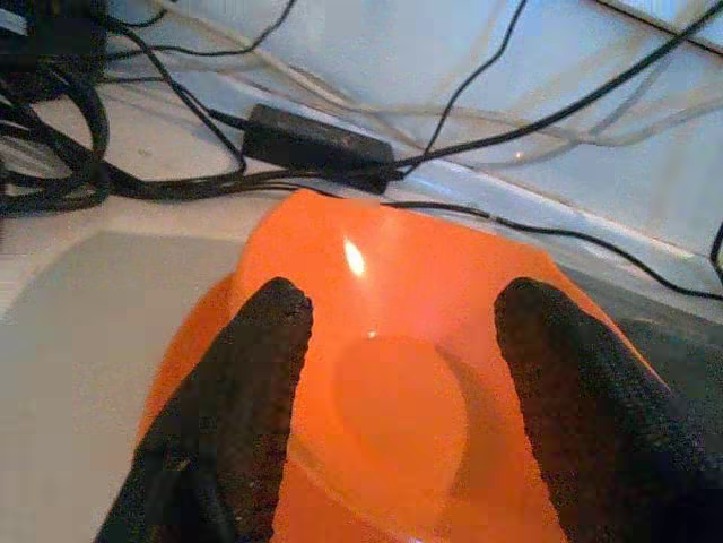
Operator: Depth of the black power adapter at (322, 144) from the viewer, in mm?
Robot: About 393 millimetres from the camera.
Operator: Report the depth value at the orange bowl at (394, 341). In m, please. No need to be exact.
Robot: That's 0.26 metres.
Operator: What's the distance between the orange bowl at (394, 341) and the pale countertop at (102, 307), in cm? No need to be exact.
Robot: Roughly 15 centimetres in a straight line.
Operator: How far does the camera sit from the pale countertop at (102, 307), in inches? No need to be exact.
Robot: 9 inches or so.
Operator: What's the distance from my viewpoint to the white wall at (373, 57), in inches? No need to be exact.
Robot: It's about 16 inches away.
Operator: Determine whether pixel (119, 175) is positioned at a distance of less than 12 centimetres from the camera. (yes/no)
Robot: No.
